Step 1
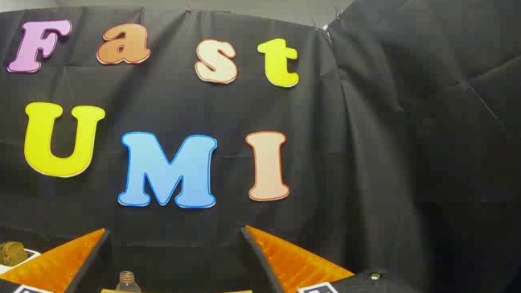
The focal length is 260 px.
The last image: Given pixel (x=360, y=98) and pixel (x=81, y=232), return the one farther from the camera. Pixel (x=360, y=98)
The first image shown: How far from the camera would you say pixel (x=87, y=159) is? 760 mm
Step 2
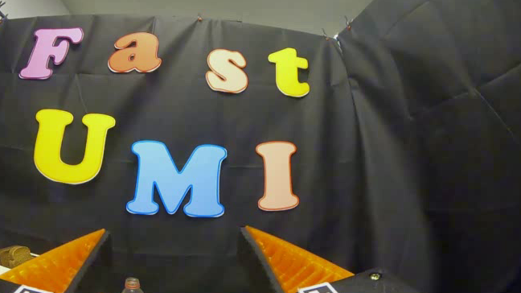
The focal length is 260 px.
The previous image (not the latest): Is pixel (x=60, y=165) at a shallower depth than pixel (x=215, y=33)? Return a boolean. True
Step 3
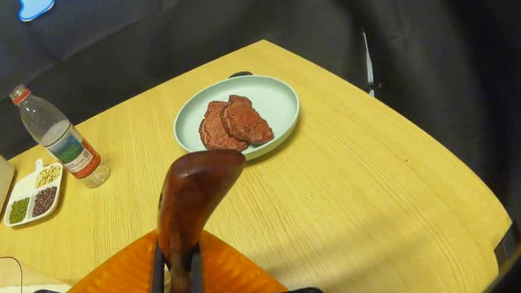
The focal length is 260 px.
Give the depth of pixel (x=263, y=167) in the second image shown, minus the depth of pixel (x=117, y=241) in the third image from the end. 219 mm
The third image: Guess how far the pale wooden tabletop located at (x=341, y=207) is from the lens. 284 mm
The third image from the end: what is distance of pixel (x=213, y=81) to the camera 977 mm
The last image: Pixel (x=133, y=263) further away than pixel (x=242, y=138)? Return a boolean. False
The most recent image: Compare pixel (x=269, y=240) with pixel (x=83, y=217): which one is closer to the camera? Pixel (x=269, y=240)
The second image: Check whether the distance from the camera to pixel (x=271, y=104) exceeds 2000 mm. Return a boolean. False
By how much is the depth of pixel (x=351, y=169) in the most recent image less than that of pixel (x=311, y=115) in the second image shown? 757 mm
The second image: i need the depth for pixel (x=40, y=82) 743 mm
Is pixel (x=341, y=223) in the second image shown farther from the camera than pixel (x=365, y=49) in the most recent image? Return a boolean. True
